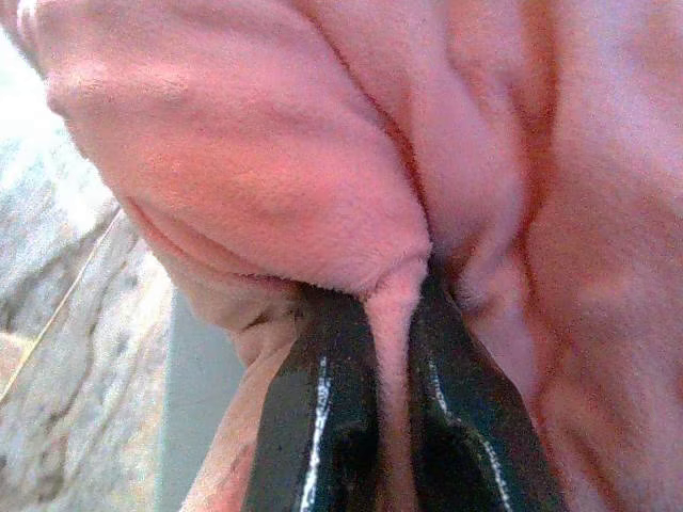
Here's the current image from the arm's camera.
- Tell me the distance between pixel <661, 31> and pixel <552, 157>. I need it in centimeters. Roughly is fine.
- 2 cm.
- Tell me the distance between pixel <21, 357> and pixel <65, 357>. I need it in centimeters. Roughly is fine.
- 4 cm.
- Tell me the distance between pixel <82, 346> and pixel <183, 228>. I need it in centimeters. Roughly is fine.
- 46 cm.
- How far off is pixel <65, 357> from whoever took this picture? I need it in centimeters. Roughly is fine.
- 44 cm.
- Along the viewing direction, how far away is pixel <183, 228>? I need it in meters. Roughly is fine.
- 0.08 m.
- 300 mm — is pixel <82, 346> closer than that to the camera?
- No.
